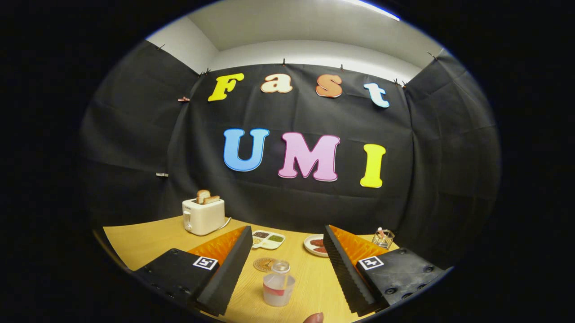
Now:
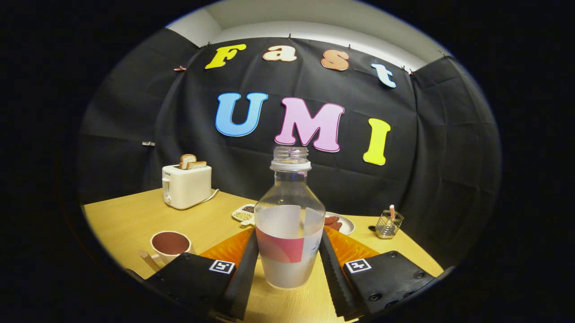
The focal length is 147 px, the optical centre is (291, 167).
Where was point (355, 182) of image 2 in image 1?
[354, 205]
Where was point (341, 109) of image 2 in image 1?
[337, 140]
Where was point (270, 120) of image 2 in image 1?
[273, 154]
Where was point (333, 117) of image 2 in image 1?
[330, 149]
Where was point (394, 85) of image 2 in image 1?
[387, 104]
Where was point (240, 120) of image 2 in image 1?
[246, 156]
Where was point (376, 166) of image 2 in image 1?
[373, 189]
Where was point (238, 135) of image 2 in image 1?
[245, 170]
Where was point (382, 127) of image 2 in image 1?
[377, 151]
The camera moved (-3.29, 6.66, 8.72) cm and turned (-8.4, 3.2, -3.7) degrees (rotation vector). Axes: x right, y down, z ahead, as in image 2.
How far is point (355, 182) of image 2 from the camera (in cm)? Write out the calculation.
Match in image 1: (354, 205)
Lens distortion: too large to triangulate
Depth by eye ≈ 70.6 cm
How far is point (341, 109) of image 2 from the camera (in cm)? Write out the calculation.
Match in image 1: (337, 140)
Lens distortion: too large to triangulate
Depth by eye ≈ 68.2 cm
